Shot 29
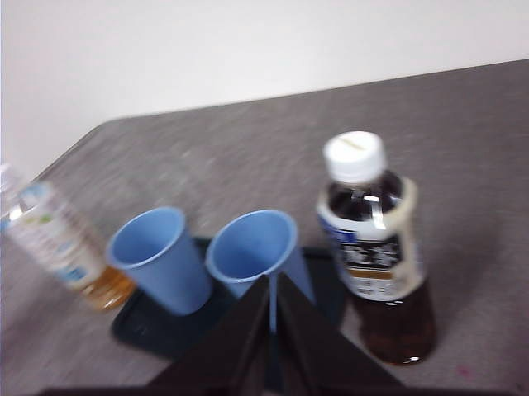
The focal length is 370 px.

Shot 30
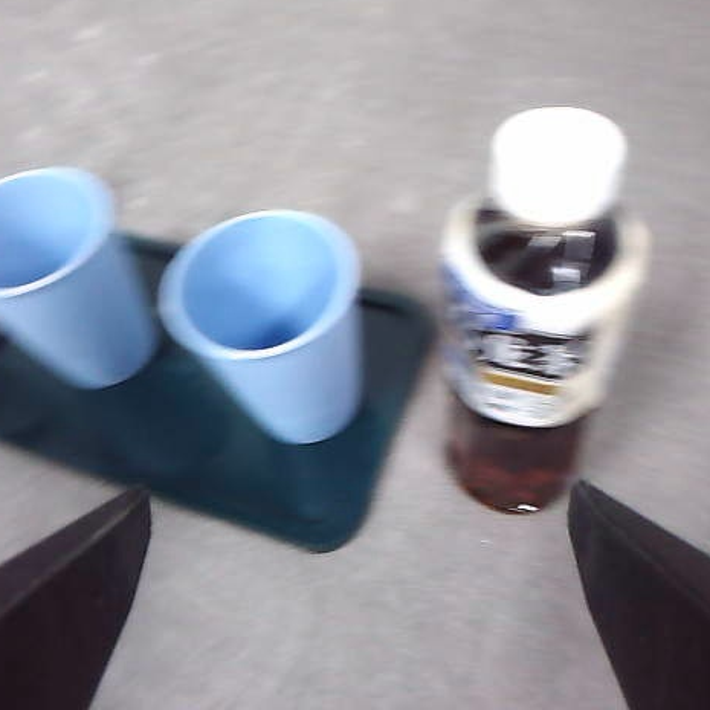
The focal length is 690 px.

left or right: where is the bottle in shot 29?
right
